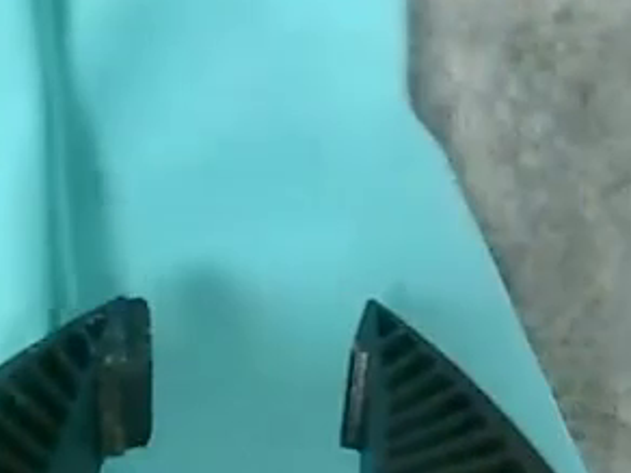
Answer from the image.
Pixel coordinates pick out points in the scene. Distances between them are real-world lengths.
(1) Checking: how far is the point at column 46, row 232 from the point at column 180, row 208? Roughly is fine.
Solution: 2 centimetres
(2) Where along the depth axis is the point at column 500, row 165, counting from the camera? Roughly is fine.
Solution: 15 centimetres
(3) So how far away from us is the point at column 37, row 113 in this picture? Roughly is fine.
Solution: 13 centimetres
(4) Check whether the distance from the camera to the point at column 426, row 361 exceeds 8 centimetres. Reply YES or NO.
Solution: YES
